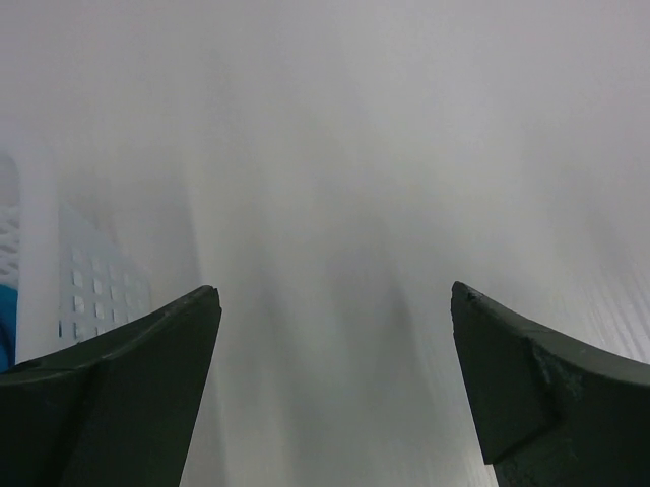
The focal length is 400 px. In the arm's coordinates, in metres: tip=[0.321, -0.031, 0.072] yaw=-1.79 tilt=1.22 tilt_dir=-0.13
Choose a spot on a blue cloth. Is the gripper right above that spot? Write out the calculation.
Blue cloth: at (7, 294)
Where the gripper would land: (359, 317)
Error right in the picture: about -0.187 m
Error up in the picture: about 0.013 m
Picture right, in the arm's axes = (cos(yaw), sin(yaw)) = (cos(-1.79), sin(-1.79)) = (-0.217, -0.976)
Picture up, in the arm's axes = (-sin(yaw), cos(yaw)) = (0.976, -0.217)
Move = error right * picture right + error up * picture up = -0.187 * (-0.217, -0.976) + 0.013 * (0.976, -0.217) = (0.053, 0.180) m
Target = tip + move = (0.321, -0.031) + (0.053, 0.180) = (0.374, 0.149) m
Length of the move = sqrt(0.053^2 + 0.180^2) = 0.188 m
Lined up (within 0.02 m)? 0.188 >= 0.02, so no
